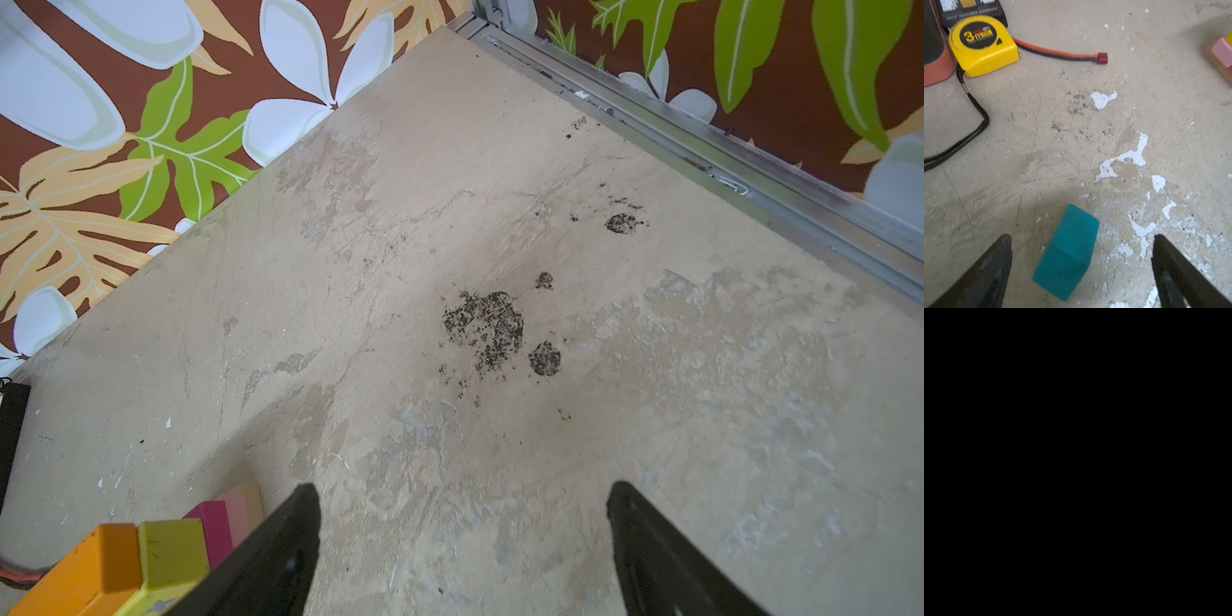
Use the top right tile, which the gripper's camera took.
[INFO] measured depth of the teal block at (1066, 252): 12.0 centimetres.
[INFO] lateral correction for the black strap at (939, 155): Left: 12.1 centimetres.
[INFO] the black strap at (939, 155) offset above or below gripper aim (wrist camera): Up: 0.6 centimetres.
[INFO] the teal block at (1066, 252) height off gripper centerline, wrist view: Down: 2.7 centimetres.
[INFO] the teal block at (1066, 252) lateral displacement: Left: 0.9 centimetres.
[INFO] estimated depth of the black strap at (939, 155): 16.0 centimetres.
